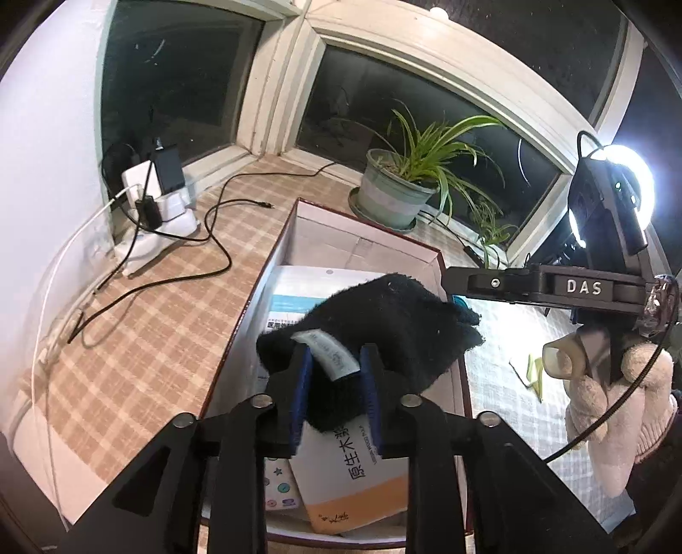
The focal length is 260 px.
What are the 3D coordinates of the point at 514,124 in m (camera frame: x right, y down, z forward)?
(0.381, -0.339, 0.383)

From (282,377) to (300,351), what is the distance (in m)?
0.019

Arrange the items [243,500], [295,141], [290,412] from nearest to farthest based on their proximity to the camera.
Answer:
[243,500]
[290,412]
[295,141]

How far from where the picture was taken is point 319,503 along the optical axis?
11.5 cm

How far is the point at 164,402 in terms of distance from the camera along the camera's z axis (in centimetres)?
18.8

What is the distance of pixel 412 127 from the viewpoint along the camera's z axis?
490 mm

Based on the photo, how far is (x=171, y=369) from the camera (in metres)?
0.211

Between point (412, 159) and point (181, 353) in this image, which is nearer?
point (181, 353)

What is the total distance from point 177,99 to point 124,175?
0.531 feet

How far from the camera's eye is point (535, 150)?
41.7 cm

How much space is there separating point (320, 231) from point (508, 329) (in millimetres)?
405

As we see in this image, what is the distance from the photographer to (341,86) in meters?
0.473

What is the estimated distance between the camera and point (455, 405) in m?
0.184

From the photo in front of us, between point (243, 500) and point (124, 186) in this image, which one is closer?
point (243, 500)

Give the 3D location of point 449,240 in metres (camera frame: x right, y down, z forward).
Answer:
(0.269, -0.102, 0.576)

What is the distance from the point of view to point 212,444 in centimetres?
6.5

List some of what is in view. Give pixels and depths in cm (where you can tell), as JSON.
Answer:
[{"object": "ring light", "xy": [645, 179]}, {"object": "pale glove", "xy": [609, 396]}, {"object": "black fuzzy glove", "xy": [396, 323], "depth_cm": 17.4}, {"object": "open cardboard box", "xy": [366, 222]}]

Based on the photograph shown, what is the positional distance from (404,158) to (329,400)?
465 millimetres
